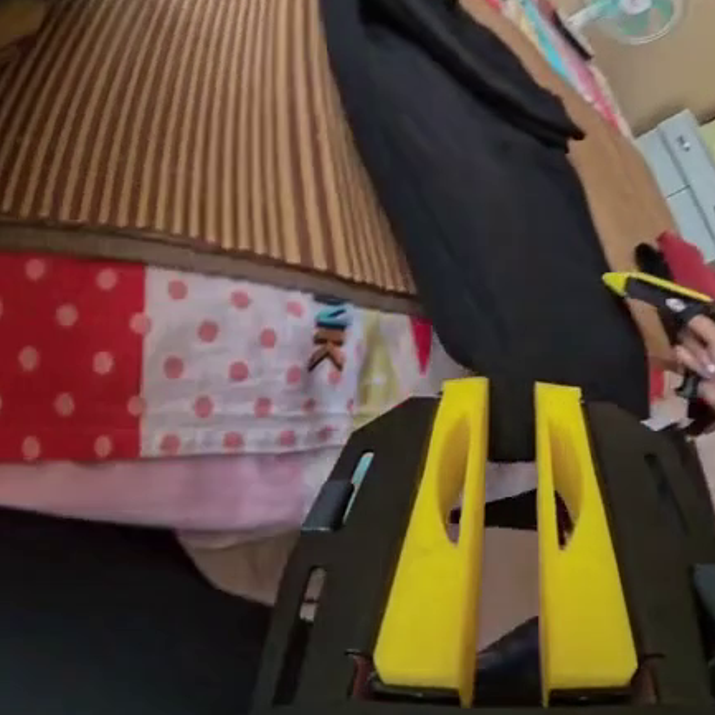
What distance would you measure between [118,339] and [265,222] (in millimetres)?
119

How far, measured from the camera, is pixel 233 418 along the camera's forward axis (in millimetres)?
270

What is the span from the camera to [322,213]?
0.338m

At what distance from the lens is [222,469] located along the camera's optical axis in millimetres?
275

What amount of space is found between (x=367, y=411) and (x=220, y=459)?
11.0 cm

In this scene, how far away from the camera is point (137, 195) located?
0.251 meters

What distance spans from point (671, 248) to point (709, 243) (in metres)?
2.071

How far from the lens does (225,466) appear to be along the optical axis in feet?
0.904

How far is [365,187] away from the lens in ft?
1.263

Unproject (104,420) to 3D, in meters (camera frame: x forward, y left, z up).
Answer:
(0.226, 0.130, -0.028)

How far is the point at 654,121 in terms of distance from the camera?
262.2 centimetres

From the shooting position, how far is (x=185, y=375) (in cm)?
25.2

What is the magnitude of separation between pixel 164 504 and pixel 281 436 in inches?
3.21

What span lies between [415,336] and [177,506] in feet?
0.678

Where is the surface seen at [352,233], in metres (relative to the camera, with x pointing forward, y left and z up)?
(0.351, 0.007, 0.092)

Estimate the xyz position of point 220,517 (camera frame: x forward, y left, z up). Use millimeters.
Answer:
(279, 88, -94)

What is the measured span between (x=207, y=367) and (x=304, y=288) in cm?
8.1

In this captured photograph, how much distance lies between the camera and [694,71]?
2.169 metres
